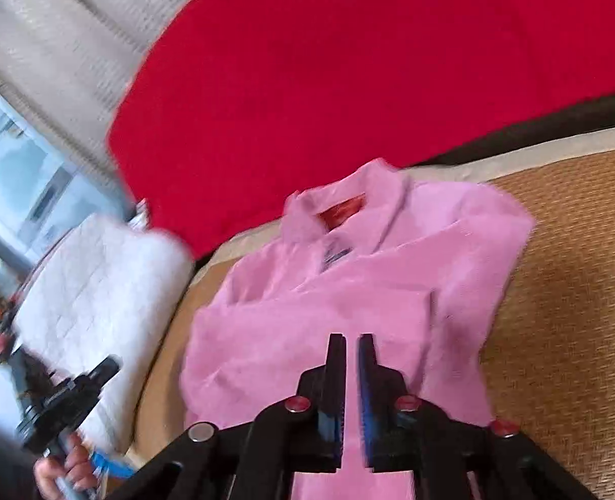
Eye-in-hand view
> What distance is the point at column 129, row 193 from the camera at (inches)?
About 33.5 inches from the camera.
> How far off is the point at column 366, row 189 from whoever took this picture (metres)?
Estimated at 0.356 metres.
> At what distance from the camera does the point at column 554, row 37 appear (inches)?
That's 7.5 inches.
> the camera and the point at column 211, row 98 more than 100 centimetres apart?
Nope
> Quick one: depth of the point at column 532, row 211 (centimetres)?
Approximately 21.4 centimetres.
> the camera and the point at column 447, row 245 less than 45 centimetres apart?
Yep
